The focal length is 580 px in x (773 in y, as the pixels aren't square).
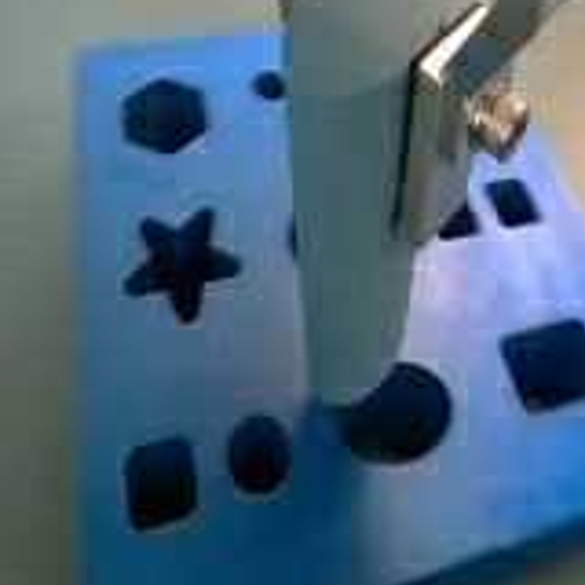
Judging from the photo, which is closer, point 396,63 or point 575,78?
point 396,63

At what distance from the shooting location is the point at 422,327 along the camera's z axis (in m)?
0.229

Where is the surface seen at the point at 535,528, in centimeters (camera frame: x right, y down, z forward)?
(8.5, 6.2, 19.3)

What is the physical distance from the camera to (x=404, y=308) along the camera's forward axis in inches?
6.63

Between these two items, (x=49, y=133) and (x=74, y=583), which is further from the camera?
(x=49, y=133)

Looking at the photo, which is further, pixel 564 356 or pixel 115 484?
pixel 564 356

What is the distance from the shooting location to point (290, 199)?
0.257 meters

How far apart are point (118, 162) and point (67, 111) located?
0.362ft

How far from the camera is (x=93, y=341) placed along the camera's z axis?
21.8 centimetres

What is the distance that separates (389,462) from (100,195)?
0.499ft

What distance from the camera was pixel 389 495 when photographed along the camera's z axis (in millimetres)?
196

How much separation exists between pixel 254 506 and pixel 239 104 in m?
0.155

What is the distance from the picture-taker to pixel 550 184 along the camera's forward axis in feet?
0.894

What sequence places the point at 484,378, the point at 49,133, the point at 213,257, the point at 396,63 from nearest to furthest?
the point at 396,63 < the point at 484,378 < the point at 213,257 < the point at 49,133

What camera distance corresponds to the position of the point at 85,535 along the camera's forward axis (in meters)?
0.186

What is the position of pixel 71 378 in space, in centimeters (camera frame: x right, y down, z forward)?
(-9.9, 2.9, 26.7)

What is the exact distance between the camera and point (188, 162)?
0.866 ft

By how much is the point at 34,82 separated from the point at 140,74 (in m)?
0.108

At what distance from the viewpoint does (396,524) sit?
0.628 feet

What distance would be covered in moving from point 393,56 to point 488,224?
0.537ft

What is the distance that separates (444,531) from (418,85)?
126 millimetres

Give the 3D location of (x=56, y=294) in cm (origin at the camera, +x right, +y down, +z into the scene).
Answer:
(-11.4, 0.1, 28.8)

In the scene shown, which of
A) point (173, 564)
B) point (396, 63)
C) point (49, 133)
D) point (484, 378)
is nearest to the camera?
point (396, 63)
